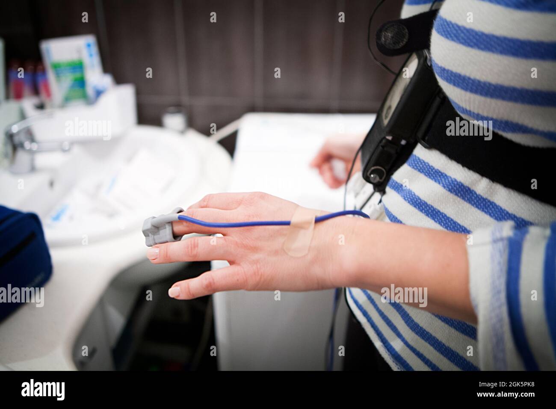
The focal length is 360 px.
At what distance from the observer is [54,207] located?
0.87m

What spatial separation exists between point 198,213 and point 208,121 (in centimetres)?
88

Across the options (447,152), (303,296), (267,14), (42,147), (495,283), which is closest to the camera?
(495,283)

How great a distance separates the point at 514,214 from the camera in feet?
1.10

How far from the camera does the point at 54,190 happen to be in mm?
871

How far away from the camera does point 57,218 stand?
824 mm

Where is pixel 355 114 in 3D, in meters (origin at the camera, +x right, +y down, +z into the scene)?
(0.25, -0.28, 1.14)

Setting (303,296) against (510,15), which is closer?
(510,15)

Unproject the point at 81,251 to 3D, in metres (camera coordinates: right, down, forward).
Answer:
(-0.36, 0.09, 0.66)

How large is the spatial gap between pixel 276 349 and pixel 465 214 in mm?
488

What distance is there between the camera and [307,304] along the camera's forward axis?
68cm

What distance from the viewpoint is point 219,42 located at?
1.08m

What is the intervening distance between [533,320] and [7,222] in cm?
60

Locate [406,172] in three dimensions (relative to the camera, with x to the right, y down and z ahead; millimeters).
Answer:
(150, -38, 418)

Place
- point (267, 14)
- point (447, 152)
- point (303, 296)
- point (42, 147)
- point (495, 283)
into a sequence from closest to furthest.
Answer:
1. point (495, 283)
2. point (447, 152)
3. point (303, 296)
4. point (42, 147)
5. point (267, 14)

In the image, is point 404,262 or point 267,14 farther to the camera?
point 267,14

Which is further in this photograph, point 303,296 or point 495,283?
point 303,296

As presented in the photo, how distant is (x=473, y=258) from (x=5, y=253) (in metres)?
0.56

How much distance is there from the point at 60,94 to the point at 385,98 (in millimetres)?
905

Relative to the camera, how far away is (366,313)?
478mm

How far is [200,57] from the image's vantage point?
43.4 inches

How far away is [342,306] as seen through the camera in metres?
0.69

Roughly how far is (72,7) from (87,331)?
956 mm
